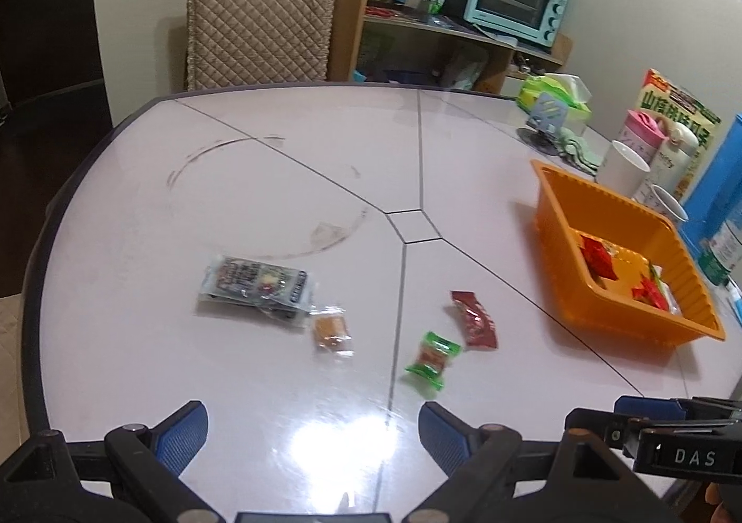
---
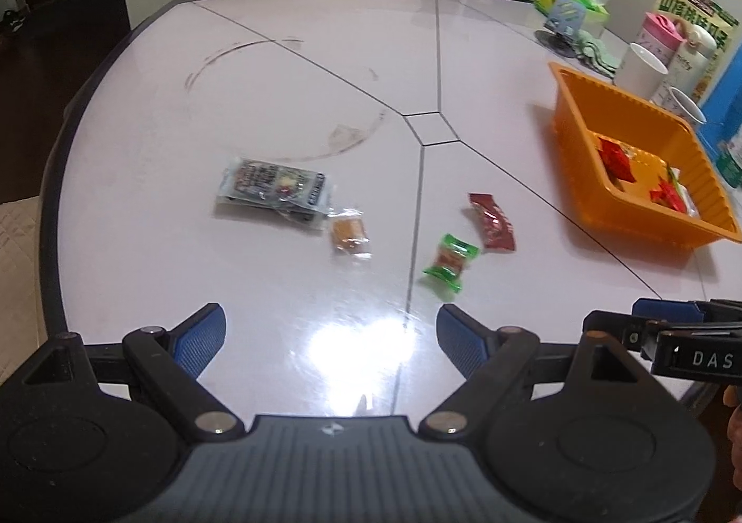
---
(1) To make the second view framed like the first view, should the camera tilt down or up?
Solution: up
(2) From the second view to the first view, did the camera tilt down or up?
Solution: up
